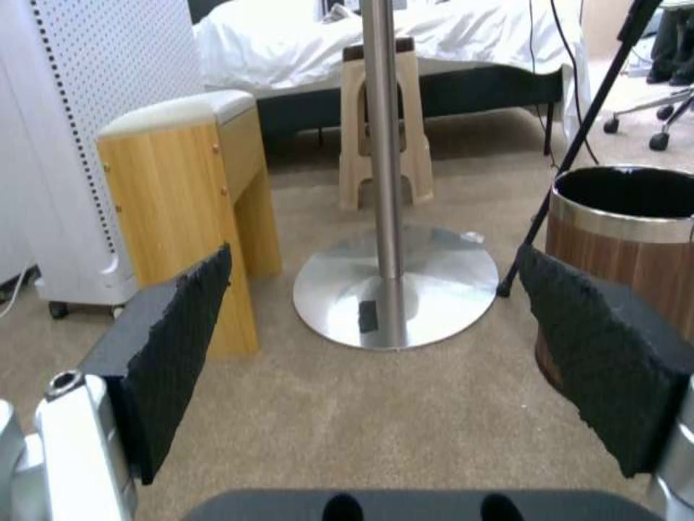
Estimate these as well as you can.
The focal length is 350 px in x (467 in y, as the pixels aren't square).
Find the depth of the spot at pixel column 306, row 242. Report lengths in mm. 1230 mm, roughly.
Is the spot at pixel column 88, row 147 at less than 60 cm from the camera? no
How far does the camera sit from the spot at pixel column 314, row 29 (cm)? About 173.7 cm from the camera.
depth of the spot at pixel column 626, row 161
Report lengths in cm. It's roughly 143.3 cm from the lens.
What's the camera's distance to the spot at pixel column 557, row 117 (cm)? Approximately 166.1 cm.
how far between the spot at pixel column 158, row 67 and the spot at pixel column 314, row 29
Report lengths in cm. Just about 91.5 cm.
